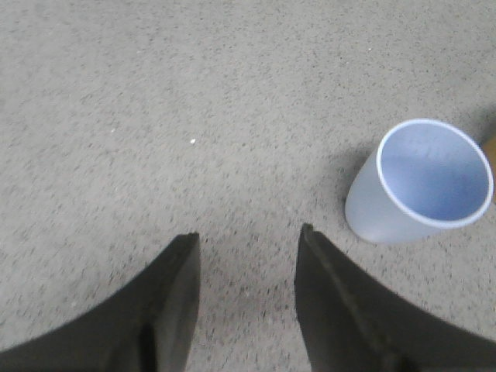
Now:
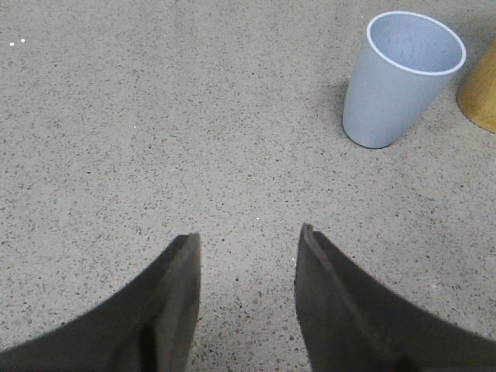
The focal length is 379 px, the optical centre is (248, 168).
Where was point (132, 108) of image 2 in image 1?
[107, 205]
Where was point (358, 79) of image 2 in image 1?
[364, 197]
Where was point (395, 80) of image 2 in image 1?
[408, 224]
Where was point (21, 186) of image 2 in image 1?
out of view
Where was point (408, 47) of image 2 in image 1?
[423, 150]
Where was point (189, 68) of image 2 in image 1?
[171, 142]
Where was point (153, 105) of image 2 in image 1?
[132, 199]
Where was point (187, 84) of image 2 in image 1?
[170, 165]
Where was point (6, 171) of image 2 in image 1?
out of view
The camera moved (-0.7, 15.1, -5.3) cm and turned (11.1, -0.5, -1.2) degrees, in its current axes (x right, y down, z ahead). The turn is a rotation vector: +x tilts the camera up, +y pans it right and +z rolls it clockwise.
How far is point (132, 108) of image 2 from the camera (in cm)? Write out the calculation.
In image 1: (107, 205)
Lens distortion: small
Without the rotation = (107, 205) rotated by (-11.1, 0.5, 1.2) degrees = (104, 278)
Shift in y = 278 − 108 = 170 px
Pixels from centre = 278 − 168 = 110 px
Depth = (focal length × move down − pixels from centre × move ahead) / shift = (379 × 15.1 − 110 × (-5.3)) / 170 = (5722.9 − (-583)) / 170 = 6305.9 / 170 = 37.1 cm
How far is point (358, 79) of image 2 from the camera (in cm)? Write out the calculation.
In image 1: (364, 197)
Lens distortion: small
Without the rotation = (364, 197) rotated by (-11.1, 0.5, 1.2) degrees = (370, 276)
Shift in y = 276 − 79 = 197 px
Pixels from centre = 276 − 168 = 108 px
Depth = (focal length × move down − pixels from centre × move ahead) / shift = (379 × 15.1 − 108 × (-5.3)) / 197 = (5722.9 − (-572.4)) / 197 = 6295.3 / 197 = 32.0 cm
